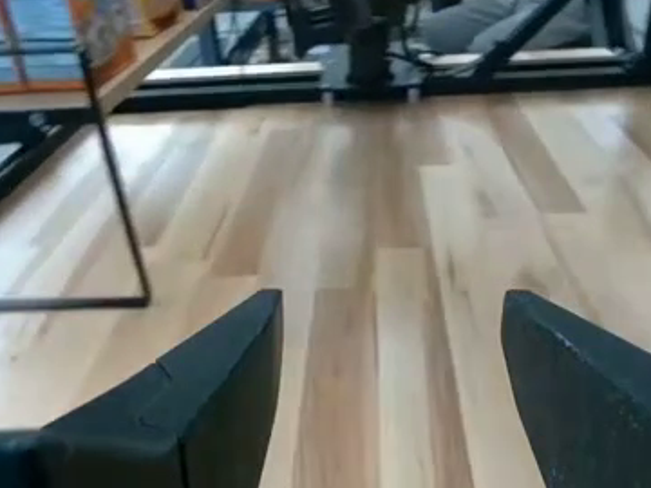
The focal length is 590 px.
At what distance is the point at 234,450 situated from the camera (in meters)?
0.077

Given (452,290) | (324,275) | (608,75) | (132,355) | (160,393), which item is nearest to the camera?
(160,393)

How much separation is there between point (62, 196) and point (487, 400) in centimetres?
44.7

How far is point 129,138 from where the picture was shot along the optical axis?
69.8cm

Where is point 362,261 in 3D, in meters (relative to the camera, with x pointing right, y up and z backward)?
(0.029, -0.013, -0.446)

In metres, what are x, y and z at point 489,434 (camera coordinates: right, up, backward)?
(0.085, -0.099, -0.304)

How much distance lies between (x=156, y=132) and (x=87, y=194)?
0.531 feet

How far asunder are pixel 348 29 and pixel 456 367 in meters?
0.322

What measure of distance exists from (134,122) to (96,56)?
39.9 centimetres

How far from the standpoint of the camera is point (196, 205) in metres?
0.541

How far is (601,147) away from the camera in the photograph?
58.0 centimetres

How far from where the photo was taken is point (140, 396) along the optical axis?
0.221ft

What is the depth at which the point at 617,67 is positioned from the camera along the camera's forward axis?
729 mm

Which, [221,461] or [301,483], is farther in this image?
[301,483]

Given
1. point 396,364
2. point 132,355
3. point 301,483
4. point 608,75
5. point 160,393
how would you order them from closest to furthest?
point 160,393, point 301,483, point 396,364, point 132,355, point 608,75

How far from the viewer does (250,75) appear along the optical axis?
2.660ft

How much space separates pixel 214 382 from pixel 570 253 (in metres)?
0.410

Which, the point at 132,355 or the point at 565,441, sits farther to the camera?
the point at 132,355

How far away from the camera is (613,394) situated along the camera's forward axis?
0.226 feet

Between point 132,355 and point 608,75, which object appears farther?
point 608,75

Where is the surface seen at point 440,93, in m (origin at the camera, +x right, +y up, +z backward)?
(0.149, 0.195, -0.744)

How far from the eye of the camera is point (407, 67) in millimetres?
747

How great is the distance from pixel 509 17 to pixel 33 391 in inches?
82.31
